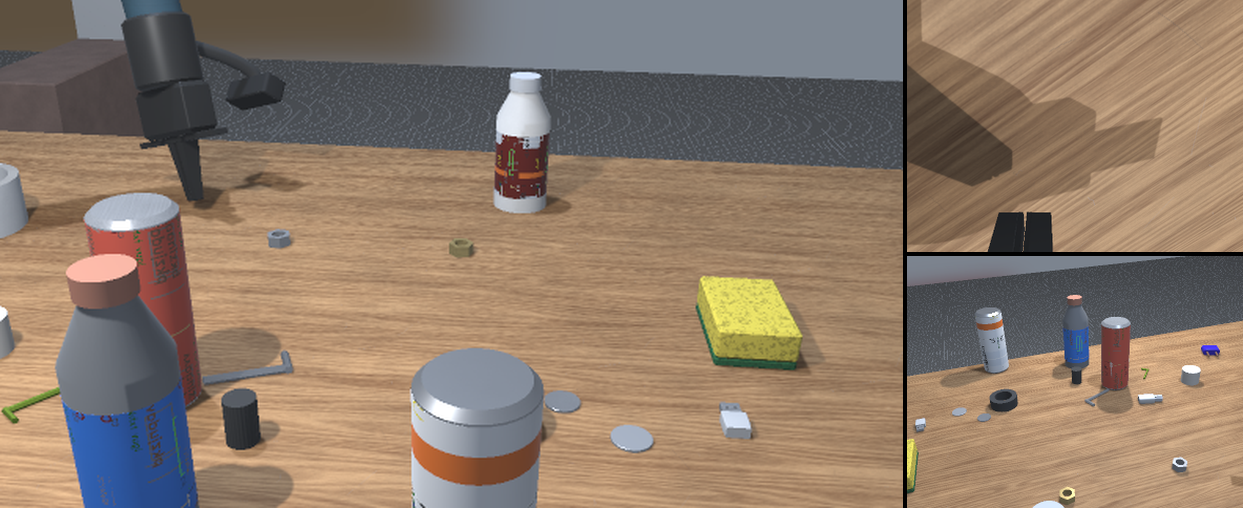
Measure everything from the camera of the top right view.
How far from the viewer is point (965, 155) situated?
110mm

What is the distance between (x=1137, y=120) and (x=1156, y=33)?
30 millimetres

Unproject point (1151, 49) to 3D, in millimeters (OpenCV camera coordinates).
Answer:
(22, -22, 111)

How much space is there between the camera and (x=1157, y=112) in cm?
12.7

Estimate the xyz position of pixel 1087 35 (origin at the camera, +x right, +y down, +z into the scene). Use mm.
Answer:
(3, -24, 101)

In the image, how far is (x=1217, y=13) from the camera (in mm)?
112

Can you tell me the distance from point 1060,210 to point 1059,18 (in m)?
0.073

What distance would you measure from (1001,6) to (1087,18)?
23mm

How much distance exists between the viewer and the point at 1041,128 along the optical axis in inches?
4.49

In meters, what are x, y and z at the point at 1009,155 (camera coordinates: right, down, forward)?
(-0.020, 0.009, 0.116)

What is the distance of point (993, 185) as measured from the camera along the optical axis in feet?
0.396

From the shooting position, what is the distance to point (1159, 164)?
0.144 meters

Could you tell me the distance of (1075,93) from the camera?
0.111 meters

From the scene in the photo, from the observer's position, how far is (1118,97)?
0.386ft

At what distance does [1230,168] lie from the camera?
0.529ft
